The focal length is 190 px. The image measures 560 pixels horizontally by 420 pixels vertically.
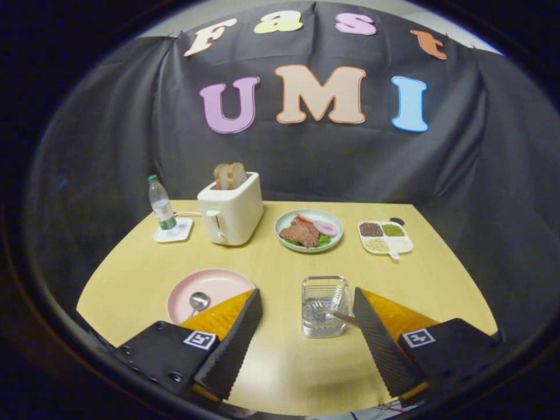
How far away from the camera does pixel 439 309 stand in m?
0.26

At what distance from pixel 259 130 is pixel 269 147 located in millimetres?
100

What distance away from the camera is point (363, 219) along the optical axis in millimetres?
651

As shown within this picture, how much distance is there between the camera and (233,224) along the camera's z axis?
1.634ft

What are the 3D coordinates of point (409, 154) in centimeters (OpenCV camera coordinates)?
(53.9, -28.6, 65.0)

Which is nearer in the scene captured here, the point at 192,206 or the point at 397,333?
the point at 397,333

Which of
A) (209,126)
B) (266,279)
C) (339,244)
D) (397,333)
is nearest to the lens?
(397,333)

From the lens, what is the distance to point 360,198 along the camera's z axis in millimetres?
814

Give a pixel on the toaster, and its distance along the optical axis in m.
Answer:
[230,216], 0.484 m

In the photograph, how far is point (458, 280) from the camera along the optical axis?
1.007ft

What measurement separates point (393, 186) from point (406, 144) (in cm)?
23.2

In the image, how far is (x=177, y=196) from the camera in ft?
3.24

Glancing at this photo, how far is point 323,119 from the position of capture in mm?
686

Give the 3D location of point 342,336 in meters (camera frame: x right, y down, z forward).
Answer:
(0.104, 0.271, 0.268)

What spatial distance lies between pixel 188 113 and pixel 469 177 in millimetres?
1405

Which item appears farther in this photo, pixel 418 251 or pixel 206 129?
pixel 206 129

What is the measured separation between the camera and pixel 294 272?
0.45 m

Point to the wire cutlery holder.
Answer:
(325, 306)

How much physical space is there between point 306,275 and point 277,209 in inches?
14.60
